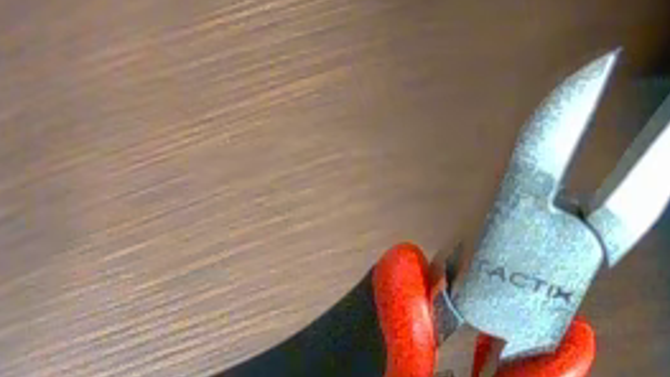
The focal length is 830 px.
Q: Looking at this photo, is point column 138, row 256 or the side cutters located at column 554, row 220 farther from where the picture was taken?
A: Point column 138, row 256.
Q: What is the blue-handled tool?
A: Its handles are red; it's cutters.
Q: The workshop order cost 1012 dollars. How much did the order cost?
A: 1012 dollars
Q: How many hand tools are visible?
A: There is one hand tool in view.
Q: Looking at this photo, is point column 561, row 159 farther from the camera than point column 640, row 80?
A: No.
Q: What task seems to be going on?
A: The robot or gripper may be about to pick up the cutters, though no grasp is visible.
